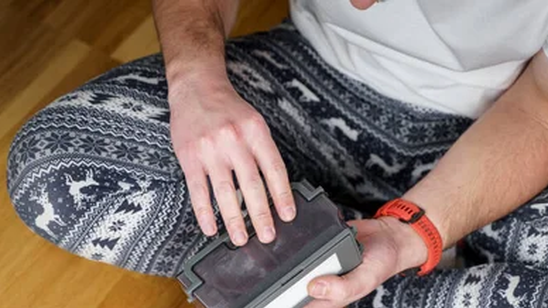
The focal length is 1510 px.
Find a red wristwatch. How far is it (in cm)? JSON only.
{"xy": [418, 226], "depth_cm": 150.4}
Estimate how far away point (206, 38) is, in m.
1.548
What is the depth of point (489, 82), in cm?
158.0
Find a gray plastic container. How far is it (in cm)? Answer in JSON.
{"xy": [270, 269], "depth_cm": 138.7}
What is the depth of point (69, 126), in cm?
150.8
